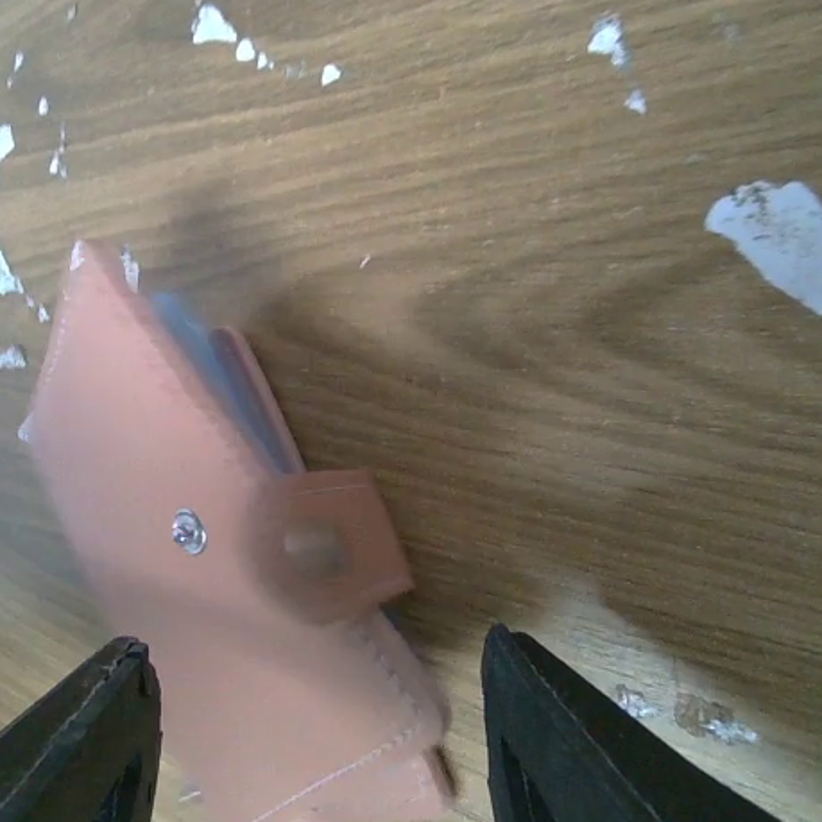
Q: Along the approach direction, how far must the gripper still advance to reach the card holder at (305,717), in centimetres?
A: 1.3 cm
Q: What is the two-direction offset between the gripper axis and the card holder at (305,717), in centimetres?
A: 0.3 cm to the left, 2.3 cm down
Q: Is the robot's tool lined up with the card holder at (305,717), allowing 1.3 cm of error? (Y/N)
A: N
